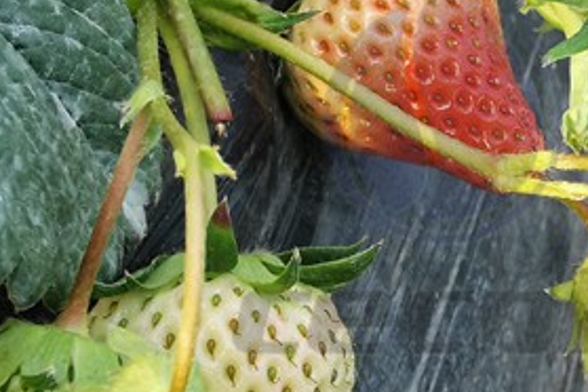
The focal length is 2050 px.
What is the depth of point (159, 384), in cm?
20.3
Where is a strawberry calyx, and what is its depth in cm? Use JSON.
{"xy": [258, 268], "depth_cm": 22.7}
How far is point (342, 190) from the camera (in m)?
0.289
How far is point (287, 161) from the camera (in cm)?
27.8
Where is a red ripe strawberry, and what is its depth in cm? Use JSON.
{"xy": [412, 51], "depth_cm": 25.6}
